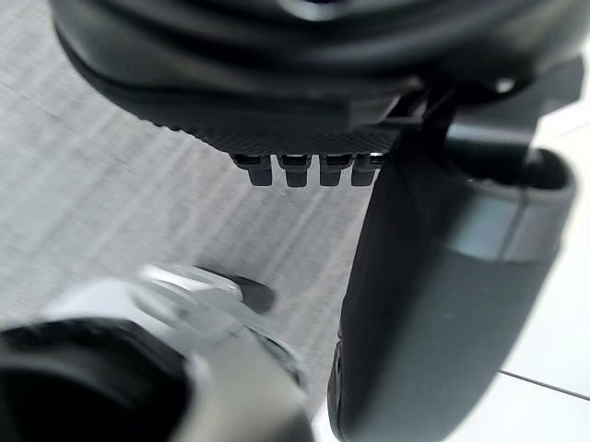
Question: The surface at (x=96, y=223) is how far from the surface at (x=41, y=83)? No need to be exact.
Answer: 323 mm.

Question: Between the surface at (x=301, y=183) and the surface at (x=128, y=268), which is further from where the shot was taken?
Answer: The surface at (x=128, y=268).

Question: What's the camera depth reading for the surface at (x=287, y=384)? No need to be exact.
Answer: 84 mm.

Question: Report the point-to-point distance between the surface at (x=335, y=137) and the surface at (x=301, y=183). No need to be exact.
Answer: 95 mm.

